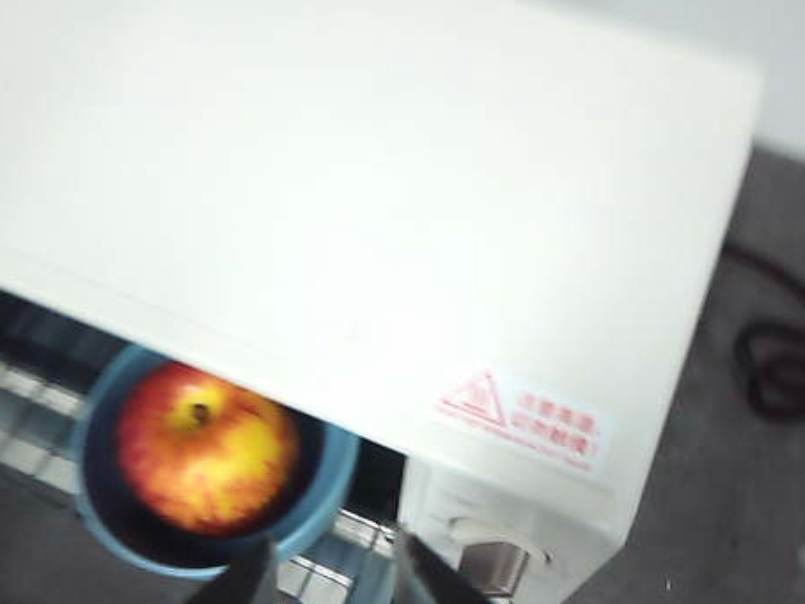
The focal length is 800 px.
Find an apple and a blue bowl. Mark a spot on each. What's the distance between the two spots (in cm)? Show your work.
Apple: at (206, 447), depth: about 31.3 cm
Blue bowl: at (114, 514), depth: about 31.8 cm
Difference in the image plane: about 4.6 cm
Depth difference = 31.8 - 31.3 = 0.5 cm
Straight-line distance = sqrt(difference in the image plane^2 + depth difference^2) = sqrt(4.6^2 + 0.5^2) = 4.6 cm
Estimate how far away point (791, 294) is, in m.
0.48
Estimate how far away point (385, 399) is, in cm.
24.6
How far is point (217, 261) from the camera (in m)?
0.27
